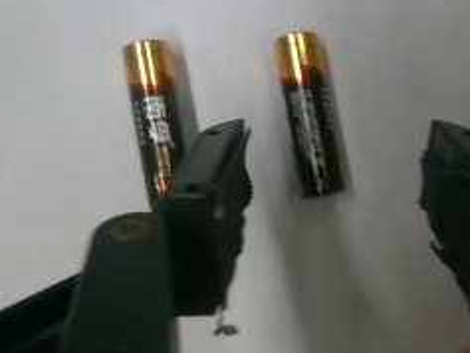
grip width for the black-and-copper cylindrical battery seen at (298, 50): 1.3 cm
